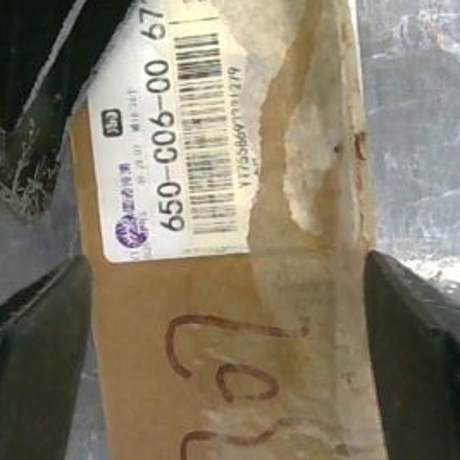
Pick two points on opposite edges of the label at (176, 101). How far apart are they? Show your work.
Physical span ≈ 3.7 cm
Endpoints: (88, 111), (239, 95)
Span in the image = sqrt((239 - 88)^2 + (111 - 95)^2) = 152 px
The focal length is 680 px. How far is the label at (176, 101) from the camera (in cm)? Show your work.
Distance from the camera = focal length * physical span / span in the image = 680 * 3.7 / 152 = 16.6 cm
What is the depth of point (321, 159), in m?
0.157
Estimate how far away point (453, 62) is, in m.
0.225
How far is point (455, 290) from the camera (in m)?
0.230
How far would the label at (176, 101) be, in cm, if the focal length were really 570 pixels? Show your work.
Distance from the camera = focal length * physical span / span in the image = 570 * 3.7 / 152 = 13.9 cm
